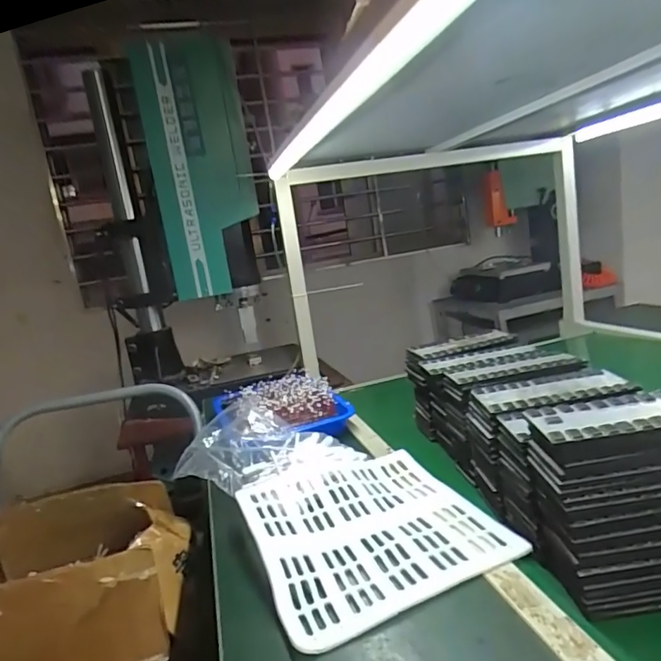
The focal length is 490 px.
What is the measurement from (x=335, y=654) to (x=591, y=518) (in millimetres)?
284

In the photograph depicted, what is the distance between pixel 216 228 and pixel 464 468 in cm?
108.2

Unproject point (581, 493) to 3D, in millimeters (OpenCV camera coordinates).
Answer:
(240, 156, 468)

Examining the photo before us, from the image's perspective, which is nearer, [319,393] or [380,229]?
[319,393]

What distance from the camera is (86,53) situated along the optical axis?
1966 millimetres

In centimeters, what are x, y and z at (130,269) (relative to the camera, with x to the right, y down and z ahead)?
(-65.5, -20.0, 160.6)

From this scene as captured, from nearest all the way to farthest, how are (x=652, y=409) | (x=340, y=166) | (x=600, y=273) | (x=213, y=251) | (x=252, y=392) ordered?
1. (x=652, y=409)
2. (x=252, y=392)
3. (x=340, y=166)
4. (x=213, y=251)
5. (x=600, y=273)

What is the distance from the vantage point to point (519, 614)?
0.499m

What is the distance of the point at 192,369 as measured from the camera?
1.579m

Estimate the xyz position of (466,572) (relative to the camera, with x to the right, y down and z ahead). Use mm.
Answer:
(156, 276, 559)

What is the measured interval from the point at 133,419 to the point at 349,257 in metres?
1.249

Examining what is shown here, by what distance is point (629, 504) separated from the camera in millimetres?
469

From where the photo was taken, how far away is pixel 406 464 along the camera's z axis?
0.810m

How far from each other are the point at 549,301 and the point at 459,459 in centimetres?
150.9

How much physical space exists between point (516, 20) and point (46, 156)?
2106 mm

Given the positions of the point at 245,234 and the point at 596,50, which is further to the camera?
the point at 245,234

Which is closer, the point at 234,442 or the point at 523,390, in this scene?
the point at 523,390

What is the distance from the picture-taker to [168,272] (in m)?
1.568

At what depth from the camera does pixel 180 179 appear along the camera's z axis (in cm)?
144.6

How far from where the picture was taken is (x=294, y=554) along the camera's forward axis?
24.11 inches

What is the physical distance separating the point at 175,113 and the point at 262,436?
3.305 ft

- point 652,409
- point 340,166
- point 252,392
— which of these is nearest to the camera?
point 652,409

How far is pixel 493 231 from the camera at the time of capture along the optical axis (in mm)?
2325
